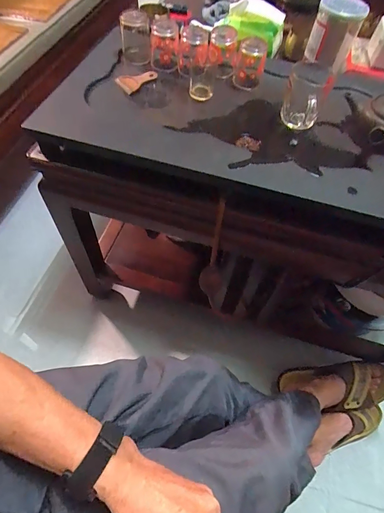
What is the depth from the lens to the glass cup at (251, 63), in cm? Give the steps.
Edges: (255, 36), (244, 90)
Actual size across the view ≈ 9.8 cm
Size in pixels = √((255 - 244)² + (90 - 36)²) = 55 px
Focal length ≈ 320 px
Depth = focal length × actual size / size in pixels = 320 × 9.8 / 55 = 57.0 cm
